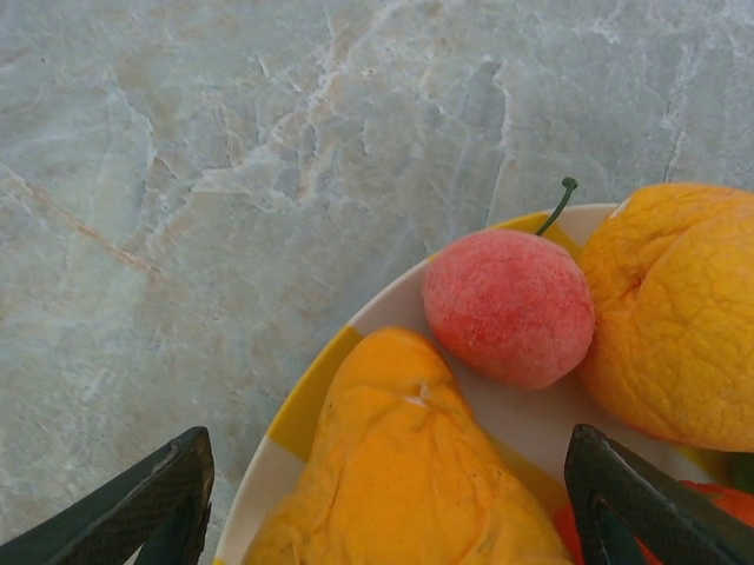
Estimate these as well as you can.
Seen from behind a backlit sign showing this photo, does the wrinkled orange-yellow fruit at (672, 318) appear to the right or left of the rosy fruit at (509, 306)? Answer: Left
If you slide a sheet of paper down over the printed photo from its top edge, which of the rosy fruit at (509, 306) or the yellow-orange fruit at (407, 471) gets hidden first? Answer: The rosy fruit
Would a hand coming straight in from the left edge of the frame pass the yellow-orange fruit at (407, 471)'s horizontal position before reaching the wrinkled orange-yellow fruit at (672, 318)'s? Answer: Yes
